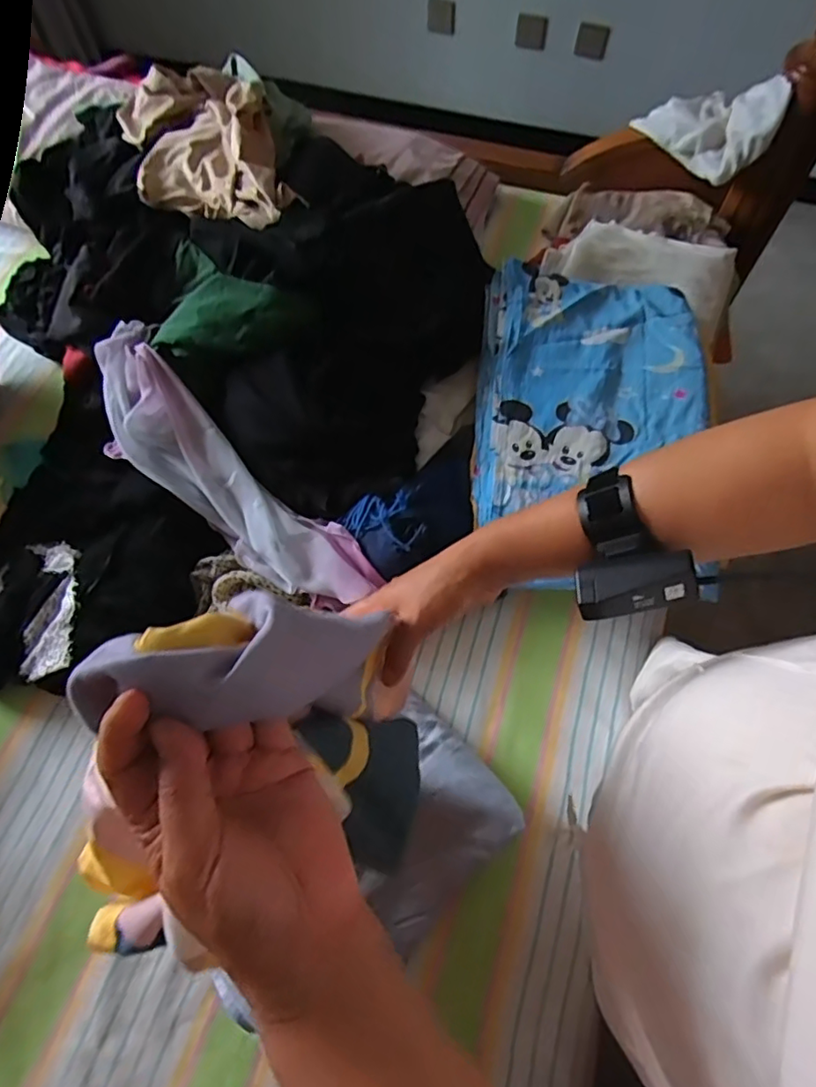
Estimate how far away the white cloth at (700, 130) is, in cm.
92.8
